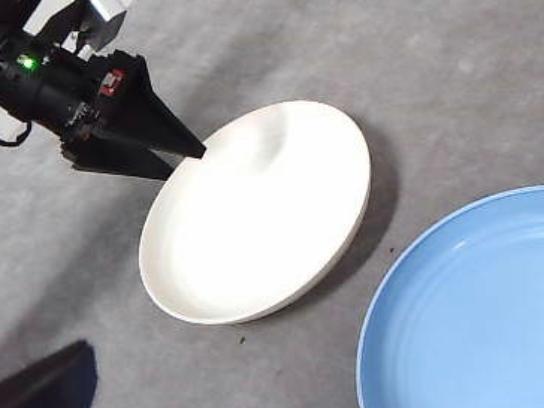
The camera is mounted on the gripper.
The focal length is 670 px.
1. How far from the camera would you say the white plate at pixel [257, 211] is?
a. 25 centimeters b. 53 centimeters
b.
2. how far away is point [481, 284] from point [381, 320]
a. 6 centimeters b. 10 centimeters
a.
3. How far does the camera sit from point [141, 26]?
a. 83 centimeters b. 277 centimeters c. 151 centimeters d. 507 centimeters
a.
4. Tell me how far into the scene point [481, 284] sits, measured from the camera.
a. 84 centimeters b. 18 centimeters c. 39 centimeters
c.
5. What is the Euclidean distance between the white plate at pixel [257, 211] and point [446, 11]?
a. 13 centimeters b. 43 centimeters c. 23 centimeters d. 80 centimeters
c.
